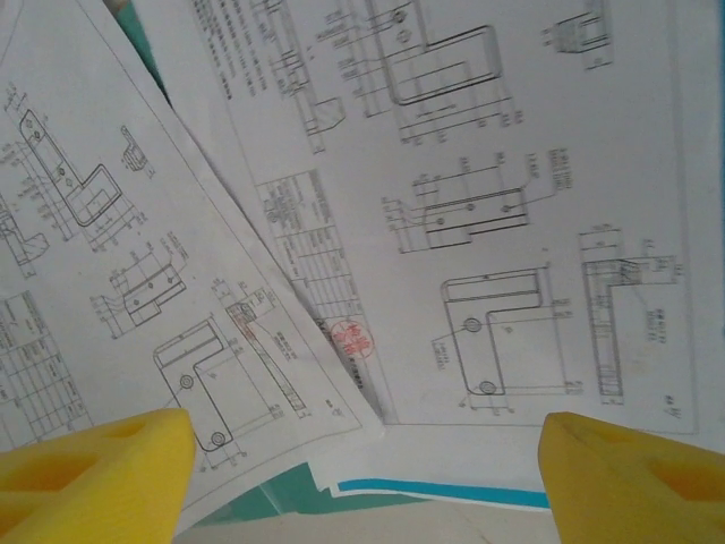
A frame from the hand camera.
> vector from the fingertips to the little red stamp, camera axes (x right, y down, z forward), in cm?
-0.6, 0.1, 14.5
